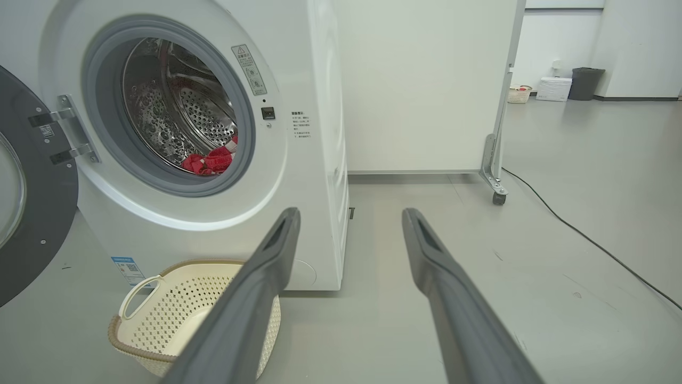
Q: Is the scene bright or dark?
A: Brightly lit
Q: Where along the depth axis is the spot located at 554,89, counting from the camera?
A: 8.7 feet
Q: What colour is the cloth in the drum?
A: Red
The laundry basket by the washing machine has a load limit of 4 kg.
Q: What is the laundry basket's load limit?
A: The laundry basket's load limit is 4 kg.
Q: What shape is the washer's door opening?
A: Round
